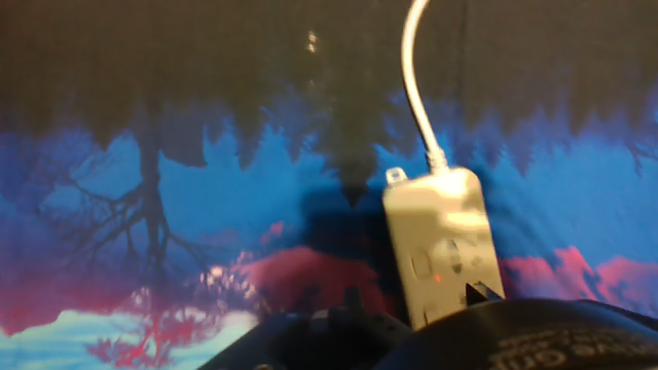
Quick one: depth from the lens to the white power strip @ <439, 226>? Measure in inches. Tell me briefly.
Roughly 13.5 in from the viewpoint.

